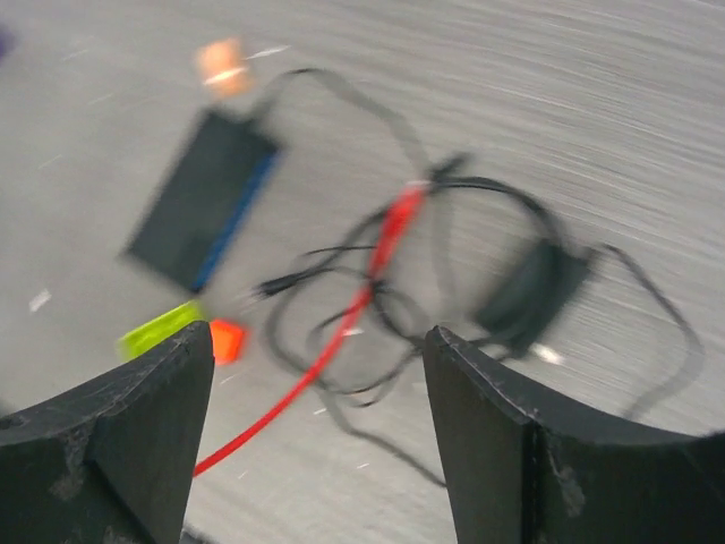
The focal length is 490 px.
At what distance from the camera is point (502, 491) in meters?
0.09

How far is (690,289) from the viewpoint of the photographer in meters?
0.34

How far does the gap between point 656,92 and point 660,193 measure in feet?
0.24

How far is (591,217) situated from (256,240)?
24.5cm

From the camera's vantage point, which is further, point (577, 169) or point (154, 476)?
point (577, 169)

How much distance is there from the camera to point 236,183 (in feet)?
1.20

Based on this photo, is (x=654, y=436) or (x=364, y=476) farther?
(x=364, y=476)

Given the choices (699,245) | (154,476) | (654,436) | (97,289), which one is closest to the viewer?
(654,436)

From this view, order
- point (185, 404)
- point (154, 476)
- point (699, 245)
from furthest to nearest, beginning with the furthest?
point (699, 245), point (185, 404), point (154, 476)

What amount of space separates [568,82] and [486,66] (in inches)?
2.32

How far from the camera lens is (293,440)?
0.36 meters

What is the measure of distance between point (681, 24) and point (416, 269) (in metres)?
0.25

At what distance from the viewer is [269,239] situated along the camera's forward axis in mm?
383

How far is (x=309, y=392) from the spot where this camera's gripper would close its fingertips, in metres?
0.23

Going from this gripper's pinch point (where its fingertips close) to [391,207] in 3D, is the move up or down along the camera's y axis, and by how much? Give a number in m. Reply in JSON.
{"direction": "up", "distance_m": 0.068}

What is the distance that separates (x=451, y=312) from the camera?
1.171 ft

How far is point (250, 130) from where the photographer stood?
1.215 ft

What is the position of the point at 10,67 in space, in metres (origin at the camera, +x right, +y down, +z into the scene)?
(-0.335, -0.195, 0.441)

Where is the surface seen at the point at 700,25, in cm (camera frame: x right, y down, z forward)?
(23.3, -17.0, 35.5)

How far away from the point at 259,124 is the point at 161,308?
0.17m

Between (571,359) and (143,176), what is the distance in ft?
1.20

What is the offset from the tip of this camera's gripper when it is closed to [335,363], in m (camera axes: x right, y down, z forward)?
(-0.007, 0.048, 0.216)

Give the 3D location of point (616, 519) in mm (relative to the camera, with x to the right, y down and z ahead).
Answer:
(30, 29, 59)

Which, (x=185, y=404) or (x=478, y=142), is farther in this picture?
(x=478, y=142)

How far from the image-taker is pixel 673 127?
1.149 feet

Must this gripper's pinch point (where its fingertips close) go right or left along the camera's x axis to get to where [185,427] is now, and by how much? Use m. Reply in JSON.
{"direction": "left", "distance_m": 0.030}

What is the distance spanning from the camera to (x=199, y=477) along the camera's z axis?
36.9 centimetres
